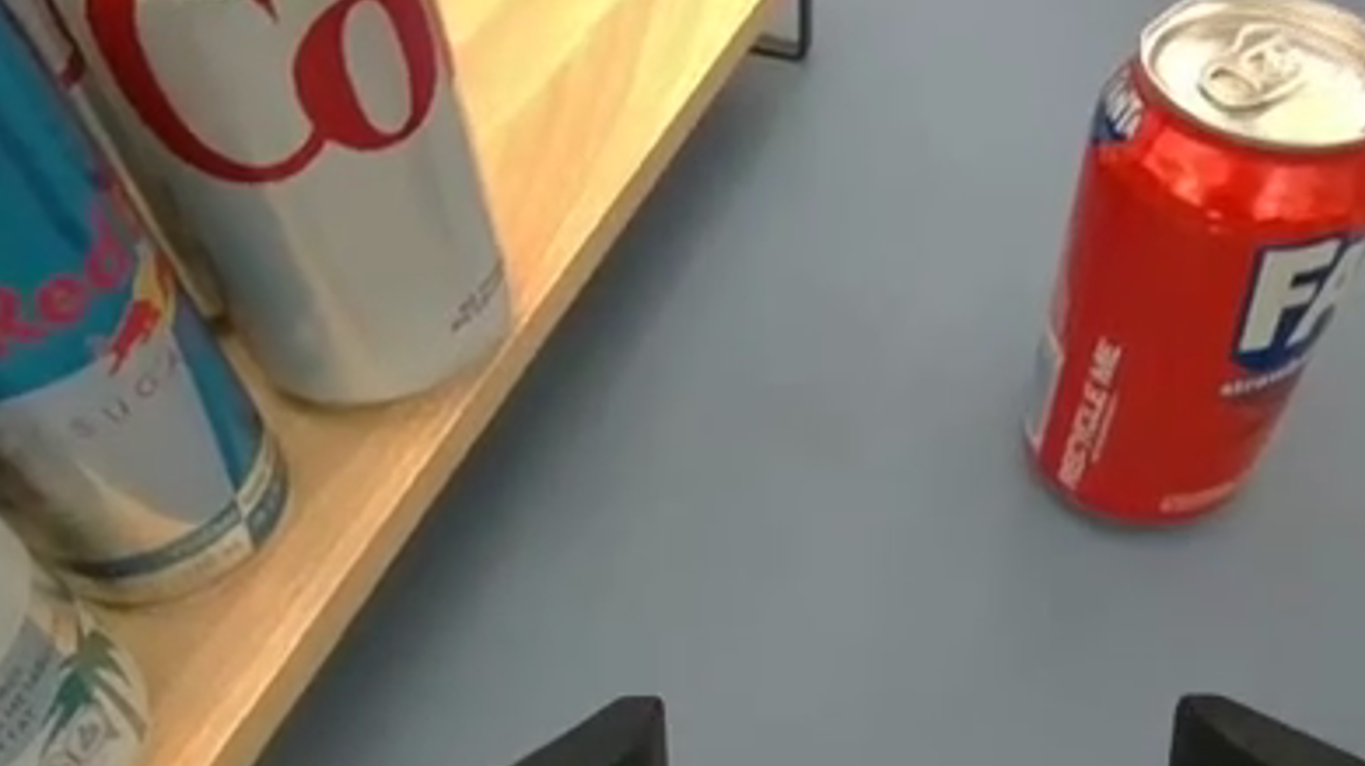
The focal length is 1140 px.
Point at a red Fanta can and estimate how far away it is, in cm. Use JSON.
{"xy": [1244, 152], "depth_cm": 21.2}
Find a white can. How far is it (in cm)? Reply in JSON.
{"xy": [250, 12], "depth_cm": 19.0}
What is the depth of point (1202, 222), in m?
0.22
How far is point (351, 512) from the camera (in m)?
0.25
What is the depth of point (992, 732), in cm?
27.3
